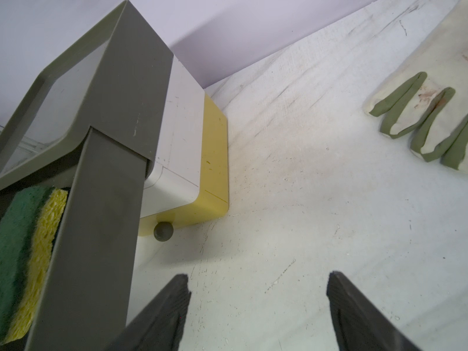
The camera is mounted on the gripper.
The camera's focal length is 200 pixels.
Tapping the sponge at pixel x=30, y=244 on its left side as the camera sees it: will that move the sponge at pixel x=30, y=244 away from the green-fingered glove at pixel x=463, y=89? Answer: no
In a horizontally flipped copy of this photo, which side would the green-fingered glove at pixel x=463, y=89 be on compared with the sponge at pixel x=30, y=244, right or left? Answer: left
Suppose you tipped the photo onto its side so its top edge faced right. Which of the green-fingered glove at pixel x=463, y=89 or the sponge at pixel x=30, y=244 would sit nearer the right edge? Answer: the green-fingered glove
